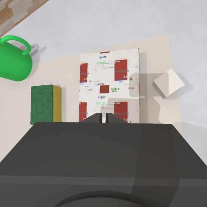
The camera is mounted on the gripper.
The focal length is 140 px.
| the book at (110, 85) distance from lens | 295 mm |
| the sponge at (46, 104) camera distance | 324 mm |
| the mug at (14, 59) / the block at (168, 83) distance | 349 mm |
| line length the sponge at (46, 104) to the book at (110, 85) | 155 mm |
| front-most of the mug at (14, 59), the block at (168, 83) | the block |
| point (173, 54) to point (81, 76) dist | 202 mm |
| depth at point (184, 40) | 294 mm |
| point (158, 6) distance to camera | 314 mm |
